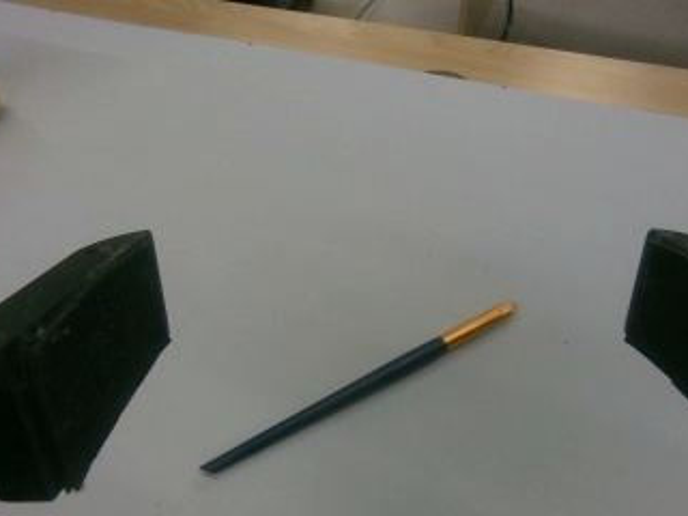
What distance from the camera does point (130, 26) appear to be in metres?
0.403

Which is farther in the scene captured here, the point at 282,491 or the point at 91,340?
the point at 282,491

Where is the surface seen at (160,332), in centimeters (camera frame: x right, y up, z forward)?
(-3.4, -1.4, 8.8)

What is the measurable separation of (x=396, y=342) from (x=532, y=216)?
10.6 centimetres

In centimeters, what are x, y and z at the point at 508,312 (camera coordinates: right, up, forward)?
(7.4, -2.5, 20.8)

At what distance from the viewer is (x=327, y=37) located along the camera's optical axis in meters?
0.414

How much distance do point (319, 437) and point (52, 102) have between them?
1.012 ft

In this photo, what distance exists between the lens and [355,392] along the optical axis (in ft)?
0.627

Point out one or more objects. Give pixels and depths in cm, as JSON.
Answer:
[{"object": "thin dark brush", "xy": [360, 388], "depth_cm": 19.2}]

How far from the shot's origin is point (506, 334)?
0.206 metres

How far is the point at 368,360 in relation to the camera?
203 millimetres

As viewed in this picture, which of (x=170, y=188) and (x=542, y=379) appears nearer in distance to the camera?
(x=542, y=379)

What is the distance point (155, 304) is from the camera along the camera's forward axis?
0.087m

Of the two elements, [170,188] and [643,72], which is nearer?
[170,188]

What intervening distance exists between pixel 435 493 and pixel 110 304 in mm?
143

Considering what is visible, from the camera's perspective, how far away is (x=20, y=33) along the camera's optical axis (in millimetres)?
404

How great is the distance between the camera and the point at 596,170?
0.265 meters

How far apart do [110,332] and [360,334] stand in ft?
0.481
